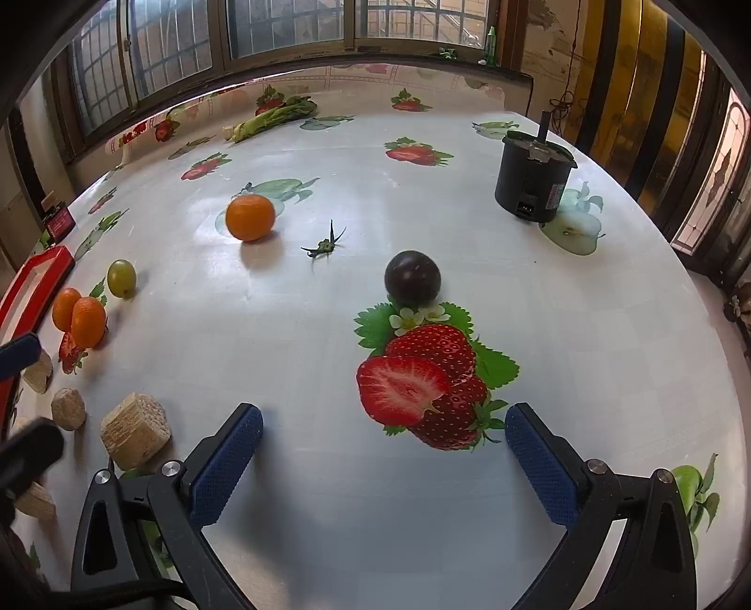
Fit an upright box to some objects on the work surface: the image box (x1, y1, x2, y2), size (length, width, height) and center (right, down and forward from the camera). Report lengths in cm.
dark purple plum: [384, 250, 441, 308], [2.7, 1.9, 2.2], [1.8, -1.2, 14.3] cm

